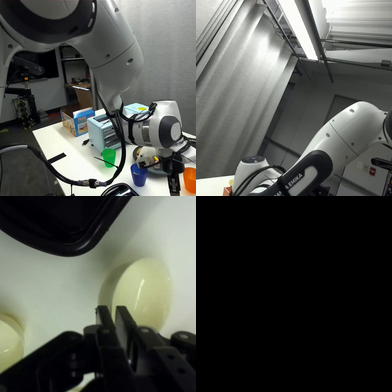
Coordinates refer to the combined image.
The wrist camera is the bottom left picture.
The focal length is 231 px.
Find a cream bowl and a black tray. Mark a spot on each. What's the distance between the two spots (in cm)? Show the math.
Cream bowl: at (144, 287), depth ≈ 24.1 cm
Black tray: at (67, 249), depth ≈ 21.5 cm
Gap across the image ≈ 8.8 cm
Depth gap = 24.1 − 21.5 = 2.6 cm
Distance = √(gap across the image² + depth gap²) = √(8.8² + 2.6²) = 9.2 cm
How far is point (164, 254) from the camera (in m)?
0.23
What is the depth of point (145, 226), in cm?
21.7
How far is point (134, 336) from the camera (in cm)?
12.9
